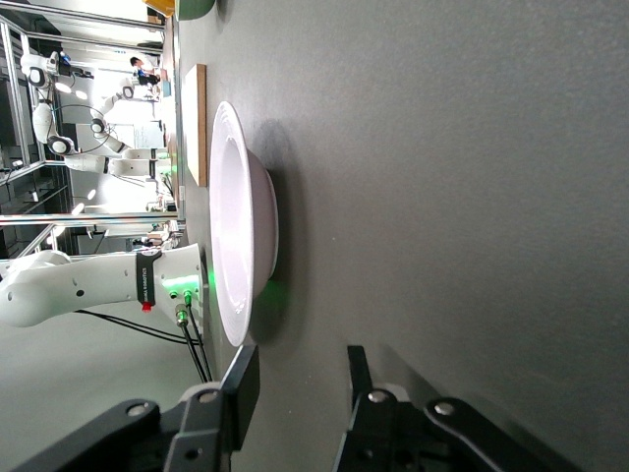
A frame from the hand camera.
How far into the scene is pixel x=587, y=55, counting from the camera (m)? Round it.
It's about 0.09 metres away.
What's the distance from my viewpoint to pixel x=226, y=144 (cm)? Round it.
That's 37 centimetres.
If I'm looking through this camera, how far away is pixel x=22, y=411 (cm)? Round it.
Depth: 77 centimetres.
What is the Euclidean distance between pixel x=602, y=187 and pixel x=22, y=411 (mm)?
It comes to 1024 millimetres.
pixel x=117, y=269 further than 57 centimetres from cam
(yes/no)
yes
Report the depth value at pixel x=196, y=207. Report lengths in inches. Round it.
That's 40 inches.
